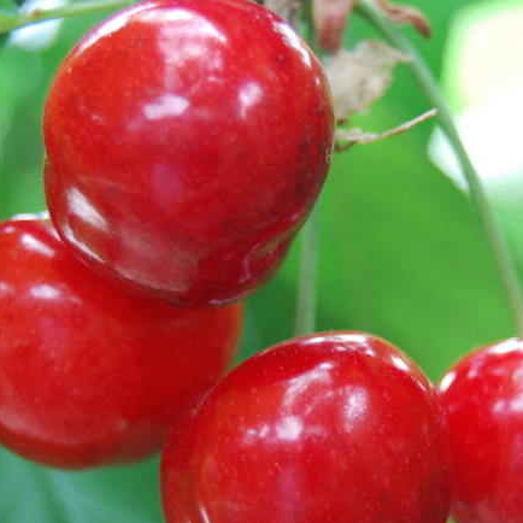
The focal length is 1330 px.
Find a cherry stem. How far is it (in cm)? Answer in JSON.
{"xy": [307, 277], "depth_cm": 11.0}
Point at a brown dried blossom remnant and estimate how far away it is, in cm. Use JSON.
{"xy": [360, 76], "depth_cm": 11.2}
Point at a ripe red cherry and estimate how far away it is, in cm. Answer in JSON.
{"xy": [311, 485], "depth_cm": 9.6}
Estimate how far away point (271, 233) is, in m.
0.094
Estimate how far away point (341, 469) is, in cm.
9.6
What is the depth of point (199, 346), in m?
0.110
